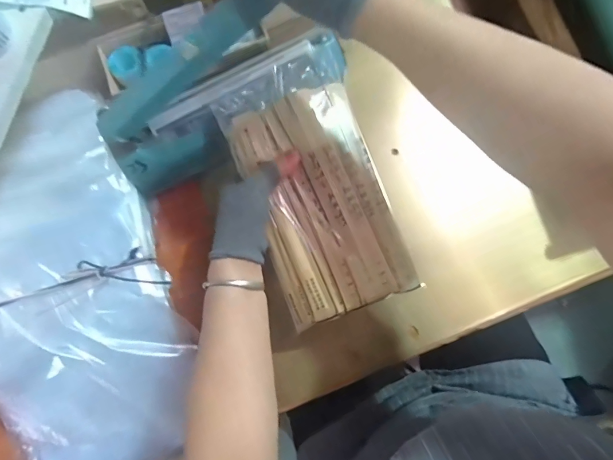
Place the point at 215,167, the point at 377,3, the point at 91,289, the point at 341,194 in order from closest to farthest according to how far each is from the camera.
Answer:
1. the point at 377,3
2. the point at 341,194
3. the point at 91,289
4. the point at 215,167

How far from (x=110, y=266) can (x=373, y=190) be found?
0.311 m

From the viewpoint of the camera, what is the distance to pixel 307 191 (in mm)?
370

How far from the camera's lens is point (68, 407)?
402 mm

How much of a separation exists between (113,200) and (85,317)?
0.451 feet

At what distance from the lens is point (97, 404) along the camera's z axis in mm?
405

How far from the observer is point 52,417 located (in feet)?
1.314

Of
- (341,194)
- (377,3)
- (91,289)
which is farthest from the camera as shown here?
(91,289)

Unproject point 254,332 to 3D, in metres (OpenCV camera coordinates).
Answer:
(-0.050, 0.098, 0.334)

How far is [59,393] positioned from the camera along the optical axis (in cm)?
39.5

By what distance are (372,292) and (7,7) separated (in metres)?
0.495

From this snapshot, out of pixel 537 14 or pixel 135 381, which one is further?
pixel 537 14

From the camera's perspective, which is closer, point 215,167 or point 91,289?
point 91,289

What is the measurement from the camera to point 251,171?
367 millimetres

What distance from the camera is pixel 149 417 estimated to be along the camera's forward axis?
16.03 inches

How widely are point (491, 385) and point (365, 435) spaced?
6.72 inches

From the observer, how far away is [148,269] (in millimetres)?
423

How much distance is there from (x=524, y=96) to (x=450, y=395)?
369mm

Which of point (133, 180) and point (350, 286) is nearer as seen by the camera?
point (350, 286)

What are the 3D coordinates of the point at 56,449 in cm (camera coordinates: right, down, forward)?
(-29.0, 25.4, 40.6)

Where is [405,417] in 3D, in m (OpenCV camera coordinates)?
(0.121, 0.228, 0.426)

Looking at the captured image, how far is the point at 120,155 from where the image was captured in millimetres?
392

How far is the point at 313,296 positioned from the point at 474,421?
0.577 ft
